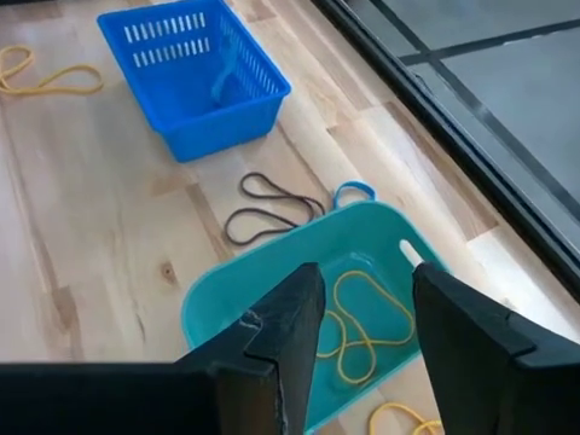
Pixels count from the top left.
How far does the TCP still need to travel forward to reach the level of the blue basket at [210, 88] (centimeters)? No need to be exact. About 31 cm.
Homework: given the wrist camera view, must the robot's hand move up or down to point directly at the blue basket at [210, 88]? Up.
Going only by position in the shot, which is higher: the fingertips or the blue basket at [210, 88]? The blue basket at [210, 88].
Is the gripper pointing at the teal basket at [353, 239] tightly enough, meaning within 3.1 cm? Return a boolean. False
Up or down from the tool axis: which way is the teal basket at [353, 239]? Down.
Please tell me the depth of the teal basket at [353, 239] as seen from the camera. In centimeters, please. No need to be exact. About 29 cm.
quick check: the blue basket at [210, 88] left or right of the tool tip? Left.
